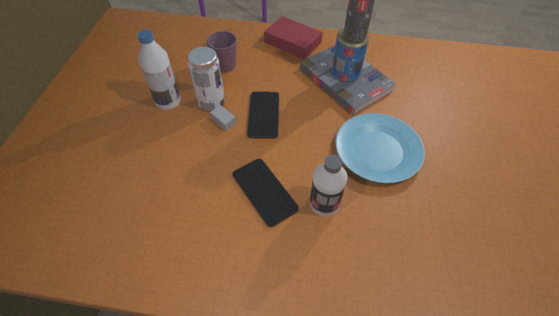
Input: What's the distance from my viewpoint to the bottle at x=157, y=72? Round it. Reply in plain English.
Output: Around 77cm.
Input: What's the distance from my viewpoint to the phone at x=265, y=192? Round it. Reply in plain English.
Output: Around 72cm.
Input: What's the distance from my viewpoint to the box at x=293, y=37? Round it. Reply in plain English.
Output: Around 97cm.
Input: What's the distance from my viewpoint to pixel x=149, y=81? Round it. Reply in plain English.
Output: Around 80cm.
